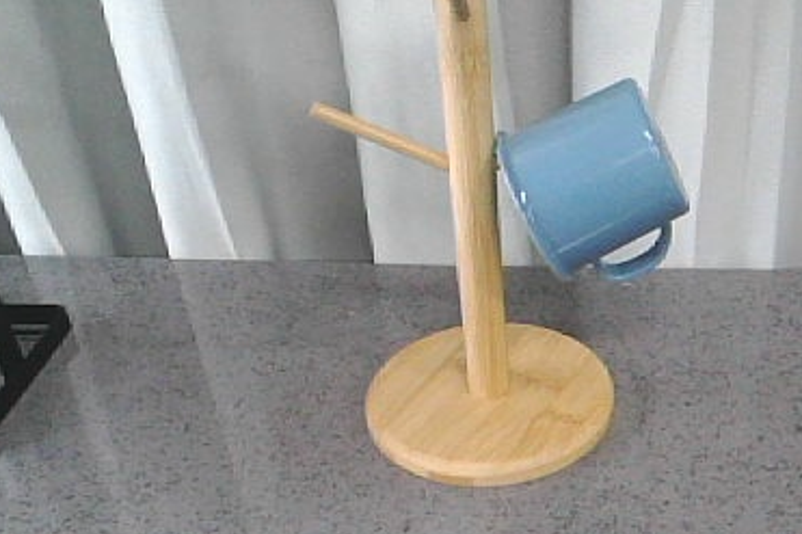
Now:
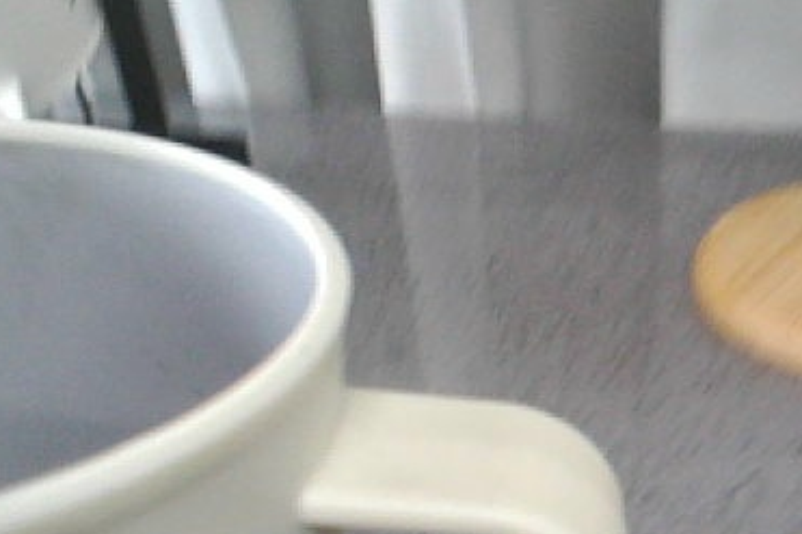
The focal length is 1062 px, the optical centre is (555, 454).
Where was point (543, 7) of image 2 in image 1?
[277, 185]
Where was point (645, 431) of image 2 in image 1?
[320, 525]
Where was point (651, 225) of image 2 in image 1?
[347, 363]
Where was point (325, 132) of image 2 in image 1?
[125, 284]
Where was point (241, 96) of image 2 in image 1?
[59, 250]
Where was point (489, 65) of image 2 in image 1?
[242, 227]
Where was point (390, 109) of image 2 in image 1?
[172, 264]
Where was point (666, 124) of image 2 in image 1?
[373, 263]
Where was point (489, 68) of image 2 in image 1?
[242, 228]
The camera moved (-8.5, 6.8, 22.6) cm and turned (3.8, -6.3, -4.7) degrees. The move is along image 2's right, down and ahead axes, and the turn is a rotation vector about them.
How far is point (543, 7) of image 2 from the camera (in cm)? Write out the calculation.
Same point in image 1: (277, 185)
Lens distortion: small
With the camera's turn undone = (277, 185) rotated by (-3.8, 6.3, 4.7) degrees = (421, 247)
Disparity in y = 247 - 7 = 240 px
Pixels from centre = 247 - 454 = -207 px
Depth = (focal length · move down - pixels from centre · move ahead) / disparity = (1062 · 6.8 - (-207) · 22.6) / 240 = (7221.6 - (-4678.2)) / 240 = 11899.8 / 240 = 49.6 cm
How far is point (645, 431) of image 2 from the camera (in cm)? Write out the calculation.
Same point in image 1: (320, 525)
Lens distortion: small
With the camera's turn undone = (320, 525) rotated by (-3.8, 6.3, 4.7) degrees = (431, 580)
Disparity in x = 431 - 645 = -214 px
Pixels from centre = 431 - 555 = -124 px
Depth = (focal length · move right - pixels from centre · move ahead) / disparity = (1062 · (-8.5) - (-124) · 22.6) / (-214) = (-9027 - (-2802.4)) / (-214) = -6224.6 / (-214) = 29.1 cm
